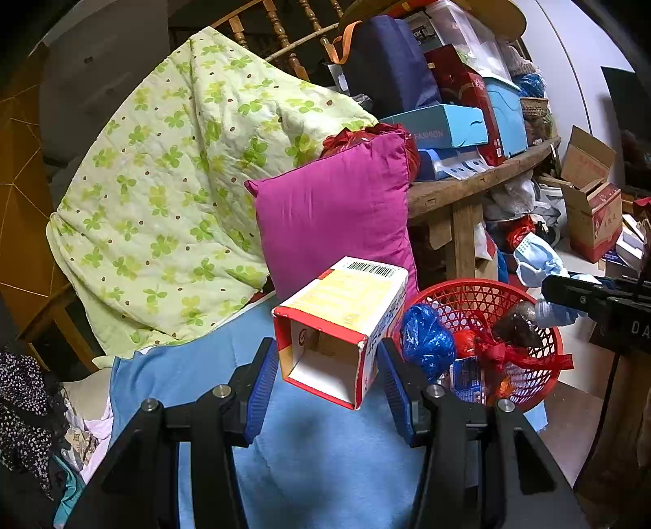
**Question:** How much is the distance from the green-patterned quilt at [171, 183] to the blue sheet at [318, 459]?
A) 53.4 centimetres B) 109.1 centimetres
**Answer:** B)

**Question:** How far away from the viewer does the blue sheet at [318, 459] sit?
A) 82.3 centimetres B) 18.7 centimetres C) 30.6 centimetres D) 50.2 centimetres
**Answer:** C)

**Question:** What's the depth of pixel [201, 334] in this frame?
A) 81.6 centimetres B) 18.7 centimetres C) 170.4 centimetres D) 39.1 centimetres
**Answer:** A)

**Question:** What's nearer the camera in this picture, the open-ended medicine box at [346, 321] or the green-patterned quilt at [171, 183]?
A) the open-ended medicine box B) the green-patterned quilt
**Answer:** A)

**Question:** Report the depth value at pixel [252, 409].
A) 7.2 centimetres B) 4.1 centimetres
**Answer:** A)

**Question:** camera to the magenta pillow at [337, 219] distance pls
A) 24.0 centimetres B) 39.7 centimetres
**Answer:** B)

